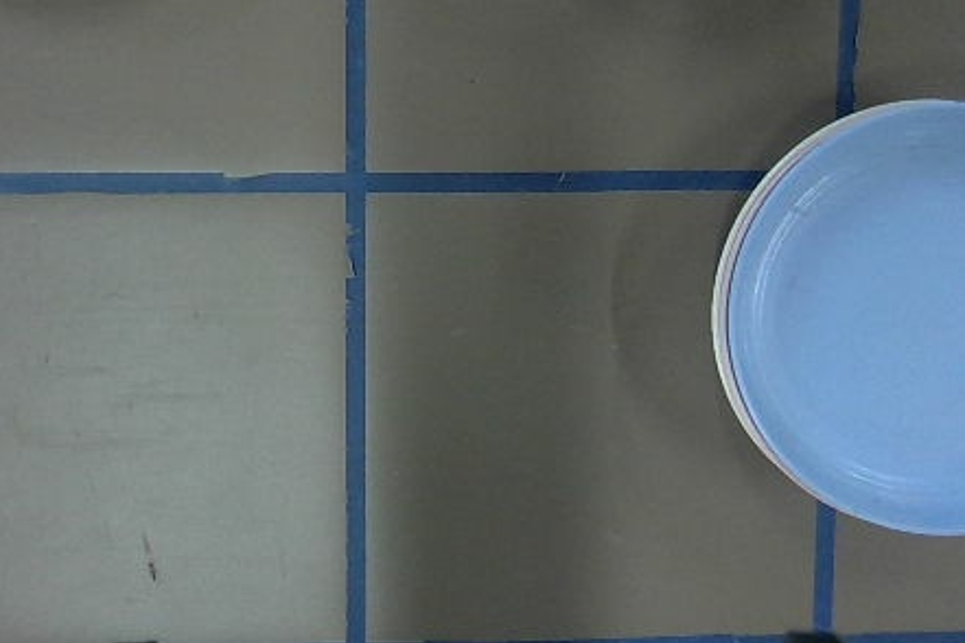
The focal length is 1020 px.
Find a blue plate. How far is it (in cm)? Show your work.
Location: (902, 305)
Opposite edges: (900, 103), (900, 528)
Apparent size = 528 − 103 = 425 px
Physical size ≈ 20.4 cm
Depth = focal length × physical size ÷ apparent size = 1020 × 20.4 ÷ 425 = 49.0 cm
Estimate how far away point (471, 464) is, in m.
0.52
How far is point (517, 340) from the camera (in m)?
0.52
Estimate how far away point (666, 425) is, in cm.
52.3
